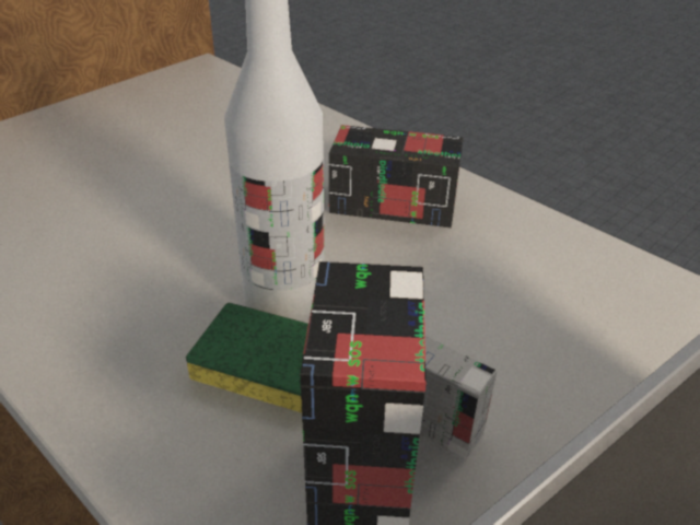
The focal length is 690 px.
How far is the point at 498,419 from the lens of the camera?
537mm

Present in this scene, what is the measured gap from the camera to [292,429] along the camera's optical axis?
52.7 cm

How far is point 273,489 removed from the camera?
48.6 cm

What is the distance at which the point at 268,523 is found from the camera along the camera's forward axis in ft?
1.528

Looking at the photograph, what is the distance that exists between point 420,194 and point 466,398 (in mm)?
297

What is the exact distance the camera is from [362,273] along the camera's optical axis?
41.5 cm

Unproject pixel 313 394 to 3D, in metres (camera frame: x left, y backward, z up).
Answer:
(0.019, -0.360, -0.069)

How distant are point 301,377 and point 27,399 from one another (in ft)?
1.003

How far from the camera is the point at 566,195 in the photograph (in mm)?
2488

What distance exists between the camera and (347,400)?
1.186 feet

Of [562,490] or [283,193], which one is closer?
[562,490]

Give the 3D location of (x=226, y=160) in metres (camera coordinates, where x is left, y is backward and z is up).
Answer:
(0.151, -0.845, 0.126)

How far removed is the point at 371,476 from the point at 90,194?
1.735 ft

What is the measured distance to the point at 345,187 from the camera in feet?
2.401

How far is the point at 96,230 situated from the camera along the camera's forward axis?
2.385ft

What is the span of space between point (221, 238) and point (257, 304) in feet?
0.436

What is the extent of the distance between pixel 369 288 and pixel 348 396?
0.237 feet

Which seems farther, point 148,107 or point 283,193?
point 148,107

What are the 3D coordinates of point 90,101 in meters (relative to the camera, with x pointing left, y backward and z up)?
(0.366, -0.968, 0.227)

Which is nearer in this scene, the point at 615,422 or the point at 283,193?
the point at 615,422

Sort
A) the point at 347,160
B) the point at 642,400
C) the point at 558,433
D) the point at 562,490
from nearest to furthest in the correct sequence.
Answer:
the point at 562,490
the point at 642,400
the point at 558,433
the point at 347,160

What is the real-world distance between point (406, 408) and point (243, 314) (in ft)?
0.850

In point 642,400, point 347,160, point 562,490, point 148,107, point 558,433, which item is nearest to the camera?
point 562,490
